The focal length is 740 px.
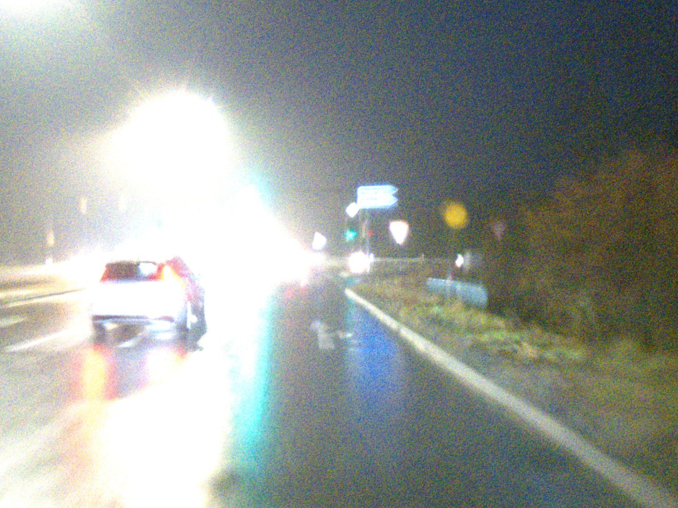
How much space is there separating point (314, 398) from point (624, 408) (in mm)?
3101

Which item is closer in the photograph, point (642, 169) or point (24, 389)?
point (24, 389)

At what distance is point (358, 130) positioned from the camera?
48.5 metres

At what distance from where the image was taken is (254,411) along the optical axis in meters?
7.29

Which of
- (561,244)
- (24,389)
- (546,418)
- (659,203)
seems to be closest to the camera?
(546,418)

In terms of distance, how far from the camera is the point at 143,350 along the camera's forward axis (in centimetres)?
1206

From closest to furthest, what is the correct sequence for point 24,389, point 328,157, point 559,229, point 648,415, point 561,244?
point 648,415 < point 24,389 < point 559,229 < point 561,244 < point 328,157

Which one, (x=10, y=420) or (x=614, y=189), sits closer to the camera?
(x=10, y=420)

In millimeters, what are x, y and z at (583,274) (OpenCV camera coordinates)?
(5050, 404, 15517)

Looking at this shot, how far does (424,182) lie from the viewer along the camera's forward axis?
160 feet

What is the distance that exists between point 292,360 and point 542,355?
3.40m

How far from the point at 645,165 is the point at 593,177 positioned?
95 cm

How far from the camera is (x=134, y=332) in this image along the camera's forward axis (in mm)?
12381

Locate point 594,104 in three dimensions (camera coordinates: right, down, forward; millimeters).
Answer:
(12632, -7055, 37006)

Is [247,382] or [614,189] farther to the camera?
[614,189]

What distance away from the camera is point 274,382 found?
8.79 meters

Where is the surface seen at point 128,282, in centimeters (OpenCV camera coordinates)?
(-356, 47, 1240)

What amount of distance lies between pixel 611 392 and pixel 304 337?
716 cm

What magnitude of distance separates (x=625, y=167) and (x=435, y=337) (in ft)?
15.3

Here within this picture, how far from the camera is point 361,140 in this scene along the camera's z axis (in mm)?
48533

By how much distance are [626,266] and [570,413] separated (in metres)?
6.53

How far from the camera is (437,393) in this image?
8256mm

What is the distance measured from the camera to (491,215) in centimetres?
3686
